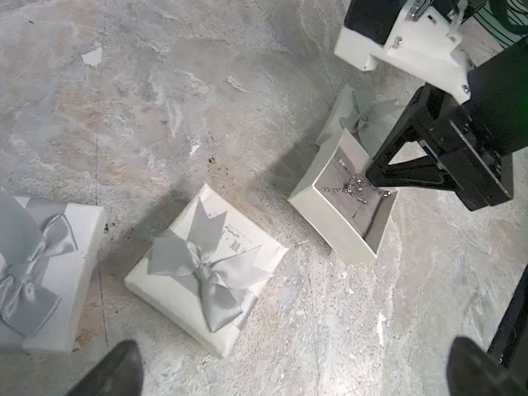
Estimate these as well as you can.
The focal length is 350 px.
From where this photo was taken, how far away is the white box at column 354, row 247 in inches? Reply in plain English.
The white box at column 354, row 247 has a depth from the camera of 10.9 inches.

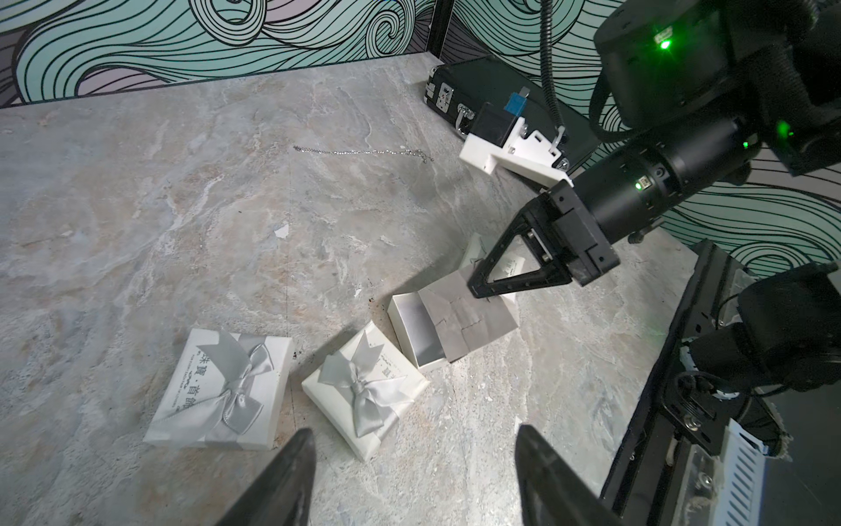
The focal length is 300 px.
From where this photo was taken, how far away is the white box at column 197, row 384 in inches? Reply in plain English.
The white box at column 197, row 384 has a depth from the camera of 8.2 inches.

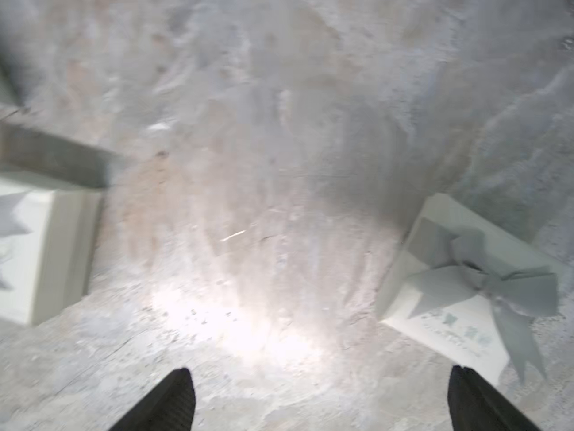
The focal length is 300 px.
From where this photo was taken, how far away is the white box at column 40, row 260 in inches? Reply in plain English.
The white box at column 40, row 260 has a depth from the camera of 6.4 inches.

